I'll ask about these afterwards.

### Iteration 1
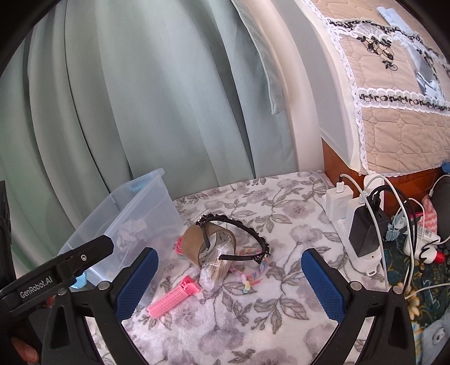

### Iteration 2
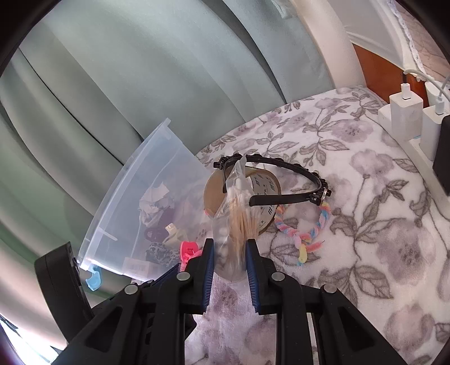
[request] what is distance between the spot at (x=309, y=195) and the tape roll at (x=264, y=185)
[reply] 57 millimeters
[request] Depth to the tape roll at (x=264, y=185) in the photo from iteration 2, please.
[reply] 201 millimeters
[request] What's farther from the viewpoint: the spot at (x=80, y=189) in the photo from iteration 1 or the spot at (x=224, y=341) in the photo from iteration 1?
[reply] The spot at (x=80, y=189) in the photo from iteration 1
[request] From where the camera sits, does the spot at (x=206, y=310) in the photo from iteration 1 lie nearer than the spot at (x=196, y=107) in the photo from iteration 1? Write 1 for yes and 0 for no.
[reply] 1
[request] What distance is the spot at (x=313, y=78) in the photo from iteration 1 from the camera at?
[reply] 283 millimeters
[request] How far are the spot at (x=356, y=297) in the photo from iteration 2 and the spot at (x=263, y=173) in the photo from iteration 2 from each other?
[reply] 163 millimeters
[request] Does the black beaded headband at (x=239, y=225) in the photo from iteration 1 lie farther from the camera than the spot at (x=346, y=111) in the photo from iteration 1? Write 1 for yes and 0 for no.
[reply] 1
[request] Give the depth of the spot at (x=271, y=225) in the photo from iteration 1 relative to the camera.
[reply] 346 millimeters
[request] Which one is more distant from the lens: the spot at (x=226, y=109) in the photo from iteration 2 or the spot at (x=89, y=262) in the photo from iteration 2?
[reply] The spot at (x=226, y=109) in the photo from iteration 2
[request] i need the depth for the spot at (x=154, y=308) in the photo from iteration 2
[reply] 64 millimeters
